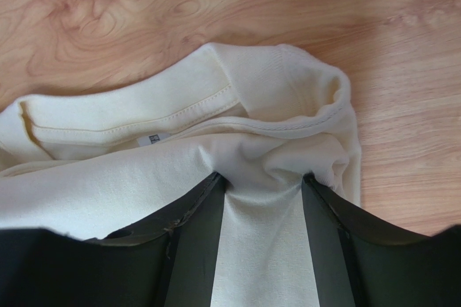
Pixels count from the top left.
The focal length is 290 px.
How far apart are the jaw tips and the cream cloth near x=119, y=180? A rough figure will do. About 79 millimetres.
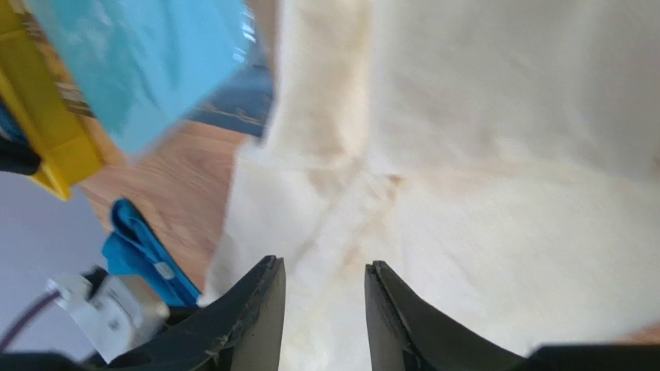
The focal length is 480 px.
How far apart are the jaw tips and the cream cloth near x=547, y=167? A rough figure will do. About 91 millimetres.
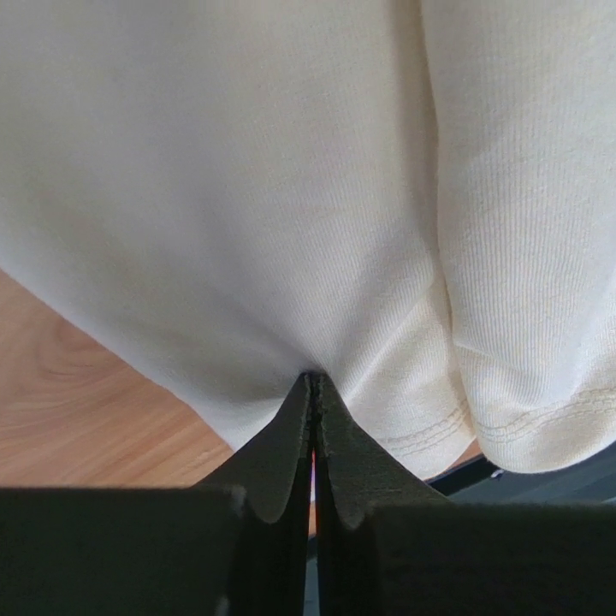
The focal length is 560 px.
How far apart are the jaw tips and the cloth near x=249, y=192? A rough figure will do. About 66 millimetres.
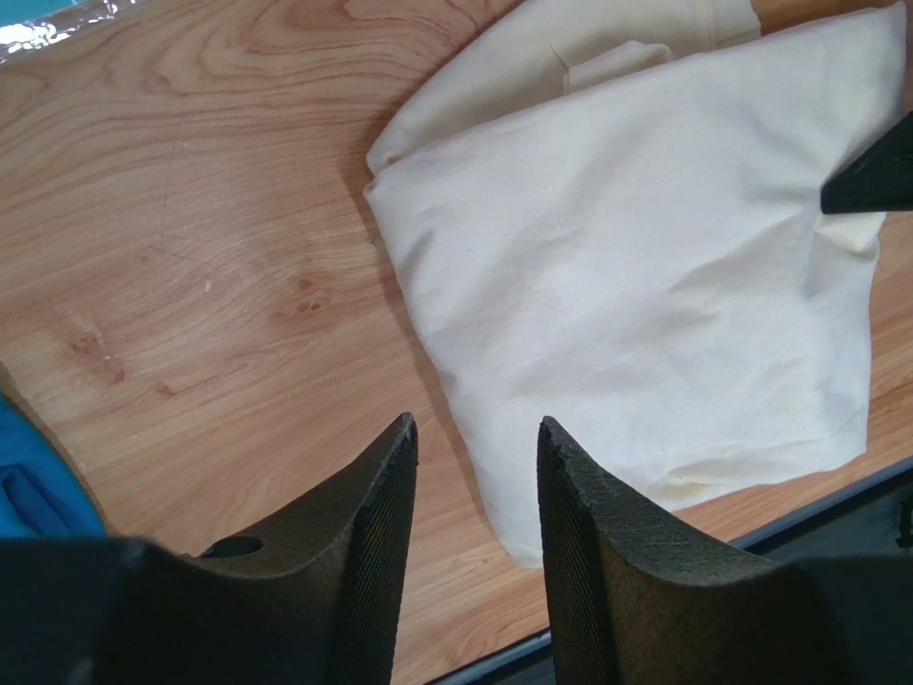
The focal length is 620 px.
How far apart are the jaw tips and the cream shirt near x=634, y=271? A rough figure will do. About 151 millimetres.
